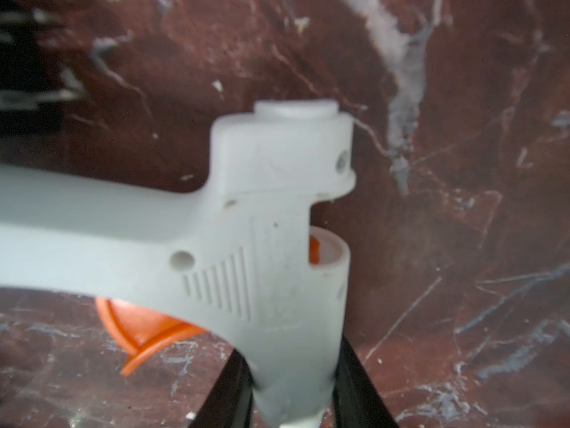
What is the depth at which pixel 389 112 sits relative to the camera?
0.204ft

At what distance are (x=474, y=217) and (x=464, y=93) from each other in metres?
0.04

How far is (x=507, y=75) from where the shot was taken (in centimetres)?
5.8

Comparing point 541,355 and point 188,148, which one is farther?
point 541,355

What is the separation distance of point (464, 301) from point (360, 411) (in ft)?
0.19

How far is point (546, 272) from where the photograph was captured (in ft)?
0.27

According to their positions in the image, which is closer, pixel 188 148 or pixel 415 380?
pixel 188 148

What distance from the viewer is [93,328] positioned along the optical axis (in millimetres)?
98

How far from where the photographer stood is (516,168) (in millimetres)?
67

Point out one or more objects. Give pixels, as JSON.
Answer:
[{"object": "white glue gun", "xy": [269, 259]}]

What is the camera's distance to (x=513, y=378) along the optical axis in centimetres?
10.6

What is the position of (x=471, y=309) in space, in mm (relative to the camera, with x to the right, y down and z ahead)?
(71, 34, 89)

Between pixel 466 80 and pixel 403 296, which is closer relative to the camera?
pixel 466 80

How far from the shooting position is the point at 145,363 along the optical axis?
106mm

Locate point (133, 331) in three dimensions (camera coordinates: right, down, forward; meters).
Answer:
(-0.052, 0.037, 0.084)

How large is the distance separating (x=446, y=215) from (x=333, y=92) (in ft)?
0.16

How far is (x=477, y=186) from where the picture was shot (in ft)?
0.23

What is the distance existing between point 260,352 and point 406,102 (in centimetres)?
7.2
